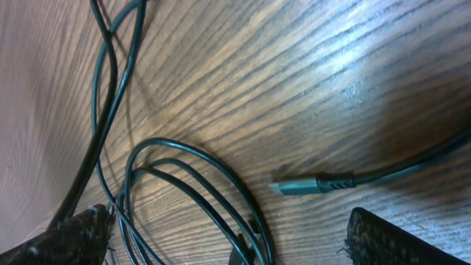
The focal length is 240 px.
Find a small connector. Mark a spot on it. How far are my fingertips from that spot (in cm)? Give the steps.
Where the fingertips would meet: at (232, 219), depth ≈ 9.5 cm
Small connector: at (326, 182), depth ≈ 11.4 cm
Forward = object depth − fingertip depth = 11.4 − 9.5 = 1.9 cm
Right of the fingertips ≈ 4.5 cm
Down from the fingertips ≈ -1.0 cm
Straight-line distance = √(forward² + right² + down²) = √(1.9² + 4.5² + (-1.0)²) = 5.0 cm
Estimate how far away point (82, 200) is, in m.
0.281
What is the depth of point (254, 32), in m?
0.118
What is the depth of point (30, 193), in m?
0.391
